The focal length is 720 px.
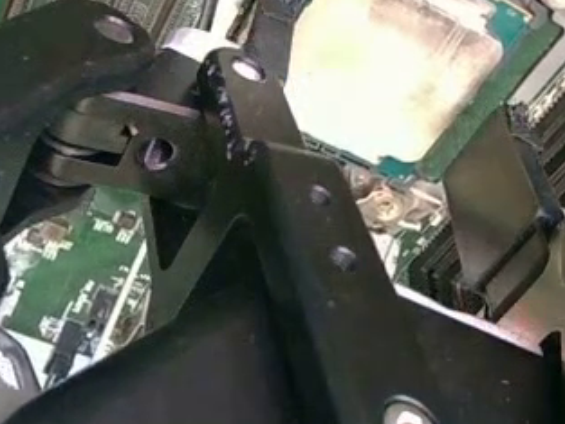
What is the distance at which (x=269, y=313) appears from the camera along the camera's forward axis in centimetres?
7.7

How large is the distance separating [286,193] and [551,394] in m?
0.04

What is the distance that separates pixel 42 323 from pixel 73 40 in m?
0.15

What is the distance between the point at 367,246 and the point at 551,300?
0.04 metres

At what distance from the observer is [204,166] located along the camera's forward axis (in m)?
0.11

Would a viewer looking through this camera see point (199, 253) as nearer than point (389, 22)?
Yes

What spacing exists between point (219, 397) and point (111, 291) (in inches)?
6.31

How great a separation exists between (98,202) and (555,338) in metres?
0.14

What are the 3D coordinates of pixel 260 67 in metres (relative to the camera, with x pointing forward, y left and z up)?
(0.114, 0.003, 0.023)

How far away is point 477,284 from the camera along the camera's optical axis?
0.419ft

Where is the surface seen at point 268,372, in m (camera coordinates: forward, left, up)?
(0.071, 0.001, -0.015)

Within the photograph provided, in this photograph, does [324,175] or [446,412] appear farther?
[324,175]

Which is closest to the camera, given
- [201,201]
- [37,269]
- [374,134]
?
[201,201]

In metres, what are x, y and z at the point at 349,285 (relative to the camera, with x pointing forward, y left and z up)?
(0.076, -0.007, -0.008)

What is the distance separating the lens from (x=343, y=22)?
14.8cm

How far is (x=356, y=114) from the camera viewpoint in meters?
0.16

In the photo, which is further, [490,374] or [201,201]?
[201,201]

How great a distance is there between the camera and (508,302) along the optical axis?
116mm

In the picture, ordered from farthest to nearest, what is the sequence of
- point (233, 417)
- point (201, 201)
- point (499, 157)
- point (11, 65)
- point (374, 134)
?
point (374, 134)
point (499, 157)
point (201, 201)
point (11, 65)
point (233, 417)

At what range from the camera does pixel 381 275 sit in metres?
0.08

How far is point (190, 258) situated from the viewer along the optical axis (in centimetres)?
10.1

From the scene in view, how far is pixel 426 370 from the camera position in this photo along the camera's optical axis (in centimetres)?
7.1

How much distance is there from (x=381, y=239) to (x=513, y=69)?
2.39 inches
